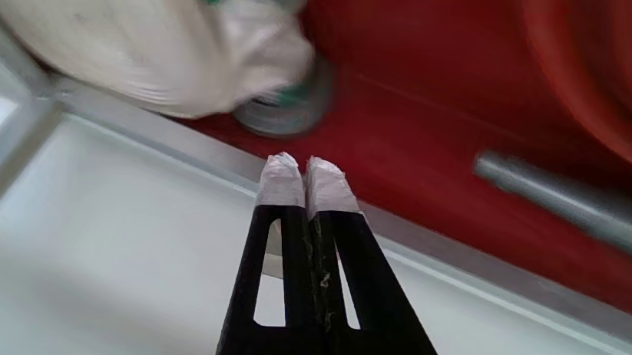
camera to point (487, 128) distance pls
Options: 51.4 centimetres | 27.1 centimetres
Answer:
51.4 centimetres
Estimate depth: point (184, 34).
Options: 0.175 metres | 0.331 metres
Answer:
0.331 metres
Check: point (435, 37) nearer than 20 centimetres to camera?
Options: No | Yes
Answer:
No
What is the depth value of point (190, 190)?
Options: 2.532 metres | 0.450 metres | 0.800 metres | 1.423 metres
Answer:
0.450 metres
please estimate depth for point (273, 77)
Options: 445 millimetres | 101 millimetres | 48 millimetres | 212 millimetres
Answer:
445 millimetres
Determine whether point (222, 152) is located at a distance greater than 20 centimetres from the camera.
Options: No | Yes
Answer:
Yes
